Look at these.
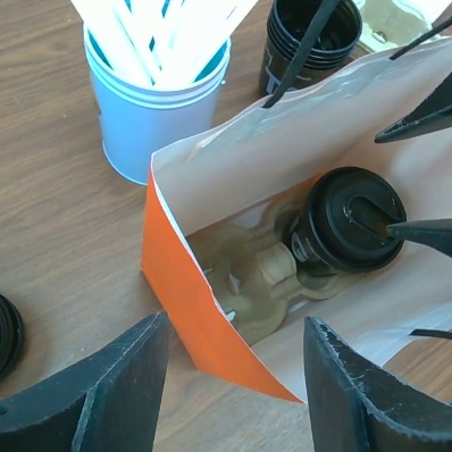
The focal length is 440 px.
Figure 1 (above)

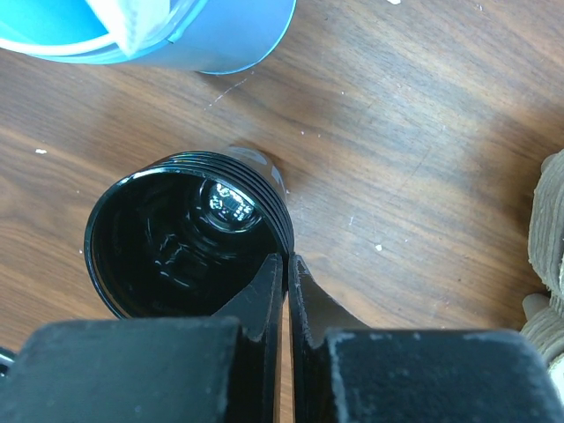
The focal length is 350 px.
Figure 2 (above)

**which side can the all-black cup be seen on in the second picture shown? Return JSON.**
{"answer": "left"}

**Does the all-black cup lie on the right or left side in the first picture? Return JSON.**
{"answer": "right"}

